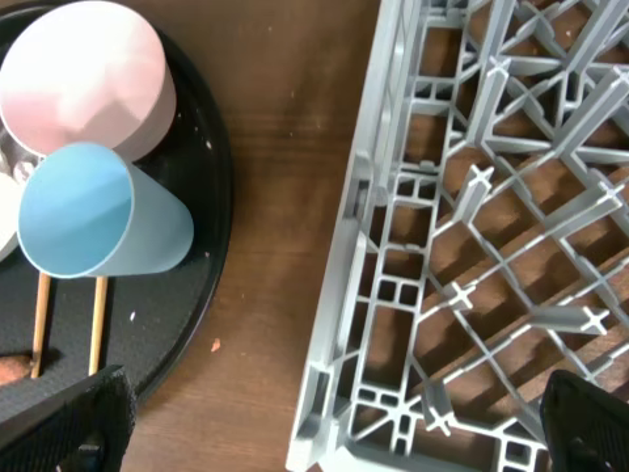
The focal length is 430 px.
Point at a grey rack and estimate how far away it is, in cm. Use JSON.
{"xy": [604, 83], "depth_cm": 18.9}
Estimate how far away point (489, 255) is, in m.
0.270
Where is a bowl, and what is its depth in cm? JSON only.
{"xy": [87, 91], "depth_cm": 33.6}
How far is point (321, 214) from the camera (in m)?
0.297
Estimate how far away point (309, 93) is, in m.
0.316
